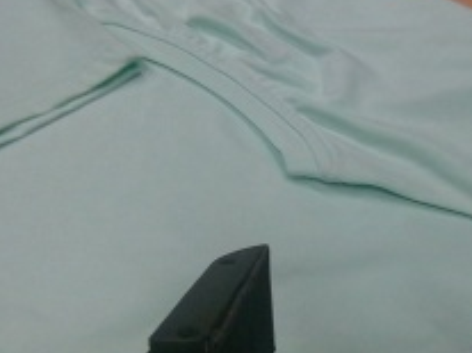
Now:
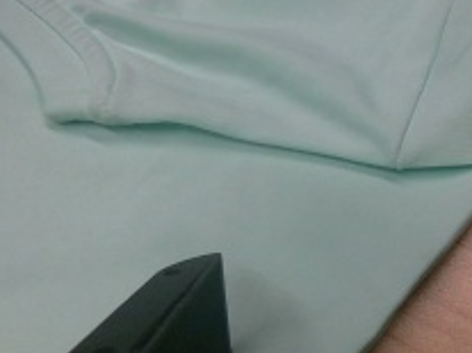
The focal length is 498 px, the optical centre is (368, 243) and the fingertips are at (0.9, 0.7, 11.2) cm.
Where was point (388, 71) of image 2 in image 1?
out of view
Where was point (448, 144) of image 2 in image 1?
out of view
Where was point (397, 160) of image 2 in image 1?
out of view
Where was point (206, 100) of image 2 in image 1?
[390, 175]
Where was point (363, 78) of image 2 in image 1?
out of view
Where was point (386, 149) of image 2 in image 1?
out of view
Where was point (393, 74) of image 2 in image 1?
out of view
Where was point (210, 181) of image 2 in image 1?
[394, 225]
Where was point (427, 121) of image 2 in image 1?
out of view
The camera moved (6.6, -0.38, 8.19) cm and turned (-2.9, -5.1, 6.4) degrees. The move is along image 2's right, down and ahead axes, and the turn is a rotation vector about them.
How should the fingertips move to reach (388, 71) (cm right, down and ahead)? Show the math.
Same point in image 1: out of view, so can't triangulate
Depth by eye ≈ 12.9 cm
Right of the camera = (x - centre x) * depth / focal length = (388 - 368) * 12.9 / 498 = 0.5 cm
Down from the camera = (y - centre y) * depth / focal length = (71 - 243) * 12.9 / 498 = -4.5 cm
From the fingertips = (right, down, depth) - fingertips = (0.5, -4.5, 12.9) - (0.9, 0.7, 11.2) = (-0.4, -5.2, 1.7) cm
Between the fingers? no
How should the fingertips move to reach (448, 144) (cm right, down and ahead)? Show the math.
Same point in image 1: out of view, so can't triangulate
Depth by eye ≈ 11.9 cm
Right of the camera = (x - centre x) * depth / focal length = (448 - 368) * 11.9 / 498 = 1.9 cm
Down from the camera = (y - centre y) * depth / focal length = (144 - 243) * 11.9 / 498 = -2.4 cm
From the fingertips = (right, down, depth) - fingertips = (1.9, -2.4, 11.9) - (0.9, 0.7, 11.2) = (1.0, -3.1, 0.7) cm
Between the fingers? no
